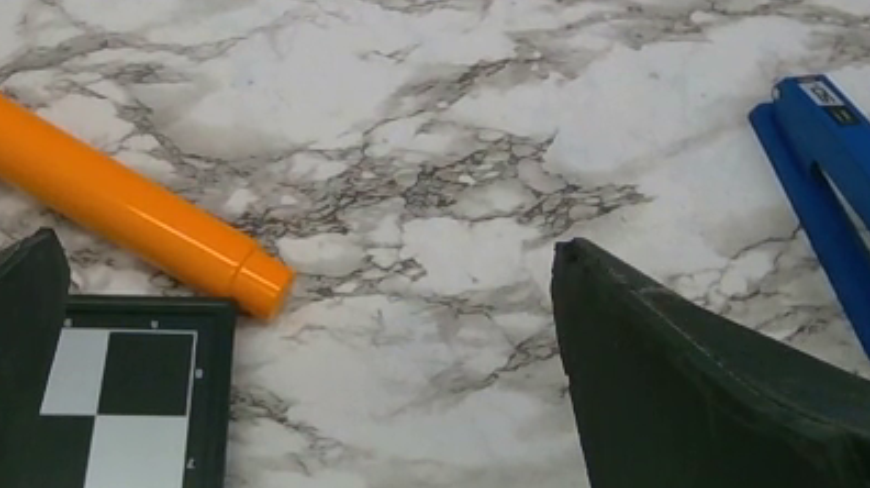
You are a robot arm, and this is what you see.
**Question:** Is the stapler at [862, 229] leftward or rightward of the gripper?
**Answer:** Right.

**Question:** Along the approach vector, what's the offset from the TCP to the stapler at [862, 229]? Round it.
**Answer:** ~15cm.

